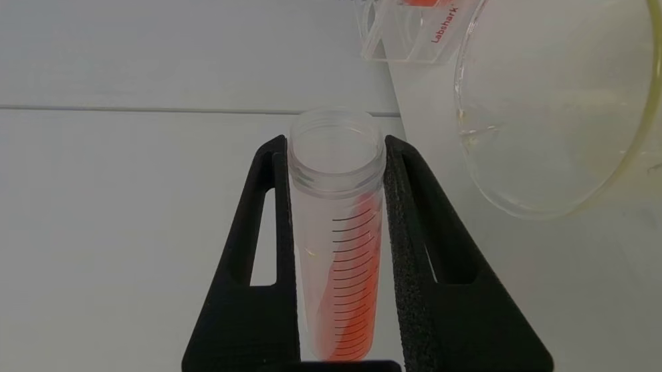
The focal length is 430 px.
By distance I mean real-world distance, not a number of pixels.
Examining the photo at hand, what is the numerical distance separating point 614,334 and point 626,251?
47 millimetres

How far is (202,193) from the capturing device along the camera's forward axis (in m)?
0.384

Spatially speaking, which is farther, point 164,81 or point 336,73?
point 336,73

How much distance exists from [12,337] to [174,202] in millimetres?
154

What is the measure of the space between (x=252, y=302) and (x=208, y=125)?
359 millimetres

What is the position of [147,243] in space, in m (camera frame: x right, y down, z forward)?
(-0.155, 0.048, 0.355)

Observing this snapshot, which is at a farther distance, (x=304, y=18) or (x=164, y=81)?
(x=304, y=18)

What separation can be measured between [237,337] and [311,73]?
1.381ft

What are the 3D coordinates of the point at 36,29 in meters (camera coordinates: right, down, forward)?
(-0.291, -0.155, 0.399)

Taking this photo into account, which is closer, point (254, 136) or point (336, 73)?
point (254, 136)

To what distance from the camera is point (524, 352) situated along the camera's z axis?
0.226 ft

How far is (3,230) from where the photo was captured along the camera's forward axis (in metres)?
0.331

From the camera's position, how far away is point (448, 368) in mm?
67

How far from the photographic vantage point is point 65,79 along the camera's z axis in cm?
38.9

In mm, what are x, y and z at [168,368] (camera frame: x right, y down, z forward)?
(-123, 138, 323)

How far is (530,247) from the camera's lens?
312 mm

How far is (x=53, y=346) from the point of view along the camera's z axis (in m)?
0.310

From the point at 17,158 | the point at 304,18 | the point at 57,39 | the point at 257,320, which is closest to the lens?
the point at 257,320

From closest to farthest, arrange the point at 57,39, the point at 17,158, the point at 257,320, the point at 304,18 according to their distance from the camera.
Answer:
the point at 257,320 < the point at 17,158 < the point at 57,39 < the point at 304,18

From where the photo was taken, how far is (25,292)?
0.319 m

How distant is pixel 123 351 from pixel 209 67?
0.276 meters

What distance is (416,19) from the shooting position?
1.059 feet

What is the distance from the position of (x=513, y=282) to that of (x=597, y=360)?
0.080m
